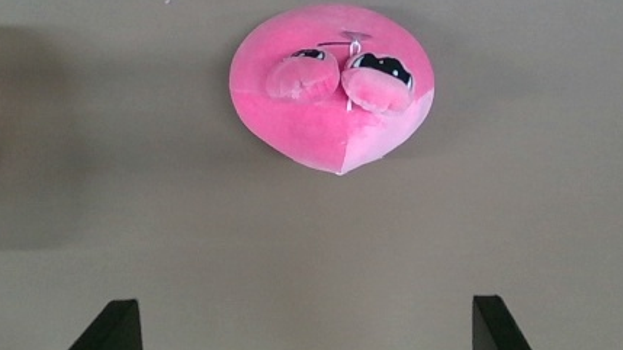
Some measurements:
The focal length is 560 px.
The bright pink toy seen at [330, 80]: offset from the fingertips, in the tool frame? 3 millimetres to the right; 46 millimetres up; 252 millimetres forward
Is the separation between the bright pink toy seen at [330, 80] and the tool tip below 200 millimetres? No
